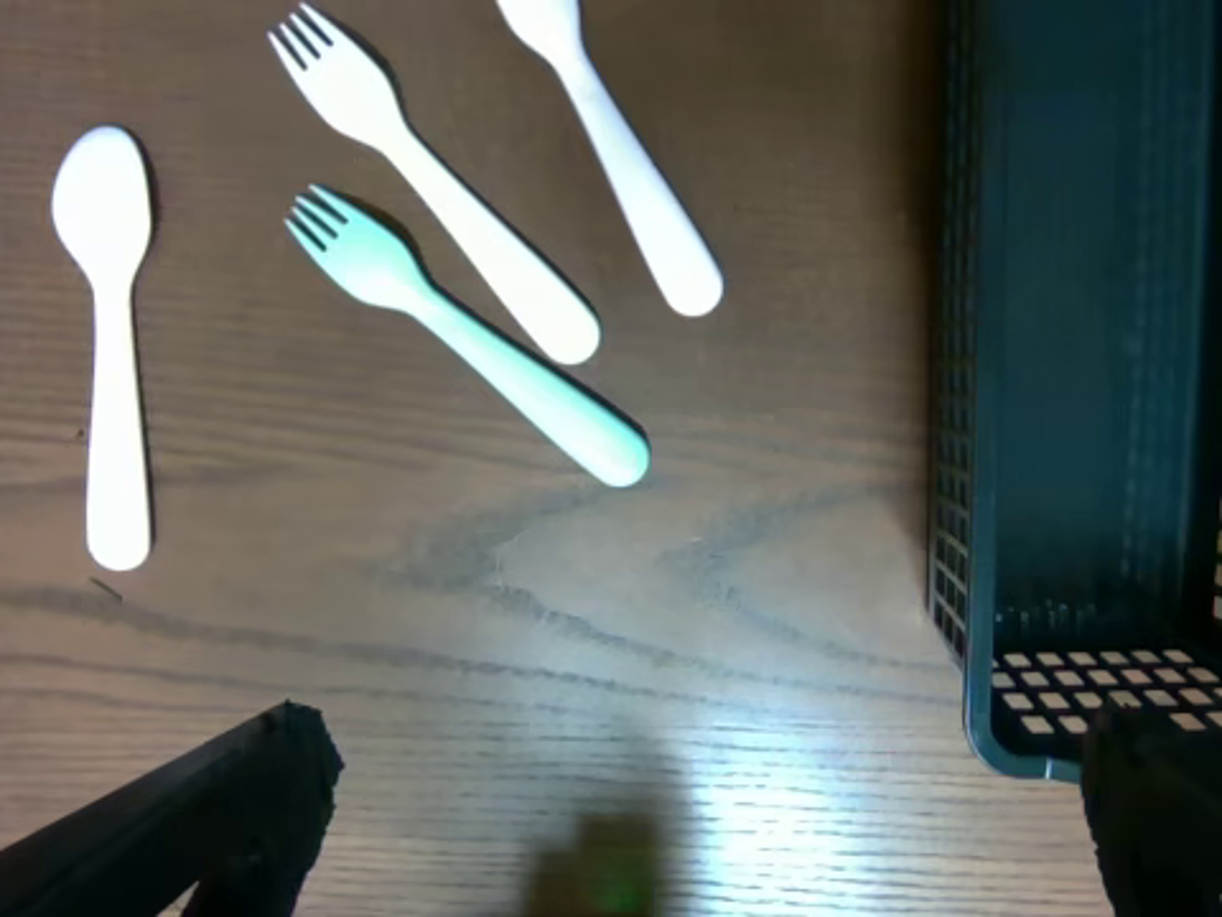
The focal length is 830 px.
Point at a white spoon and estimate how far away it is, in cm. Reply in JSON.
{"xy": [100, 187], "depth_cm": 29.3}
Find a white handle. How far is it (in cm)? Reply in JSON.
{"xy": [530, 289], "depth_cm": 30.1}
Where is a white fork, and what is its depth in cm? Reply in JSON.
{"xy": [344, 85], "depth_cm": 29.0}
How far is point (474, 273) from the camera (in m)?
0.30
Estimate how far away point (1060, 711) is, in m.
0.26
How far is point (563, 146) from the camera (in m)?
0.30
